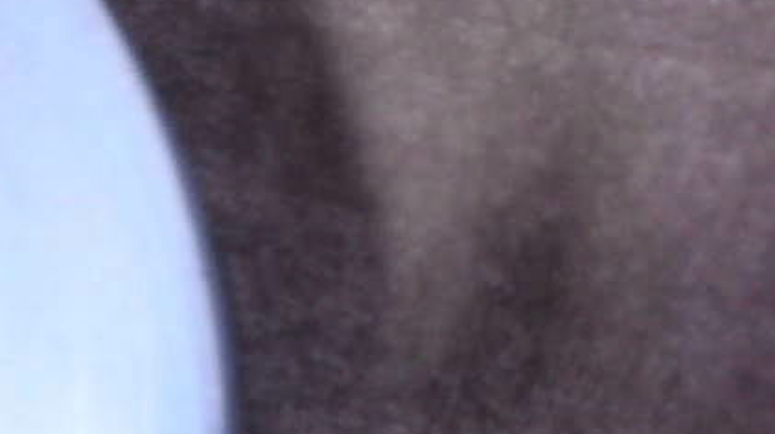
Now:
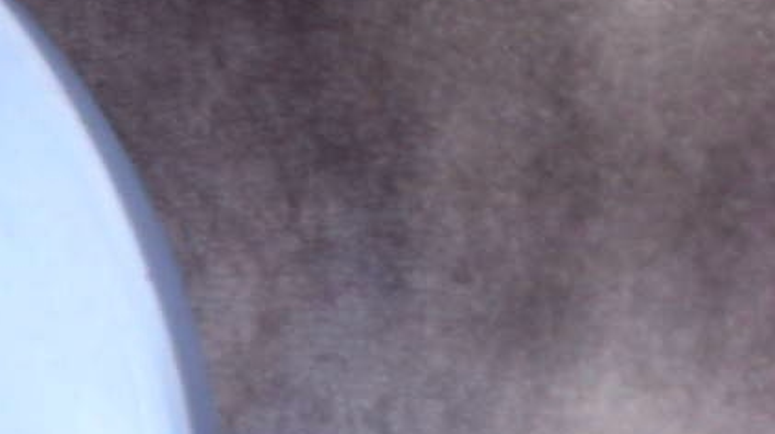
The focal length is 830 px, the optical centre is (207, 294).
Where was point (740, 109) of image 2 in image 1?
out of view
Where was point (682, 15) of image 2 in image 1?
out of view
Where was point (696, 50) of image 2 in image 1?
out of view
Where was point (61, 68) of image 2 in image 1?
moved
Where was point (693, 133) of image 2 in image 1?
out of view
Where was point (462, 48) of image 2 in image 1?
[566, 306]
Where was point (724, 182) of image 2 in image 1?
out of view
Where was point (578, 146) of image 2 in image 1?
out of view
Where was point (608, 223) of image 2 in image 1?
out of view
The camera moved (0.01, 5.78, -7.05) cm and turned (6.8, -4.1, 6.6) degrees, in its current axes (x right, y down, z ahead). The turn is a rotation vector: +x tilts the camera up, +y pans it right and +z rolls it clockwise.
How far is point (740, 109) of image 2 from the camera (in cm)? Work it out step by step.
In image 1: out of view, so can't triangulate
Depth ≈ 14.3 cm
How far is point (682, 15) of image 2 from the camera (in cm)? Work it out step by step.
In image 1: out of view, so can't triangulate
Depth ≈ 14.6 cm
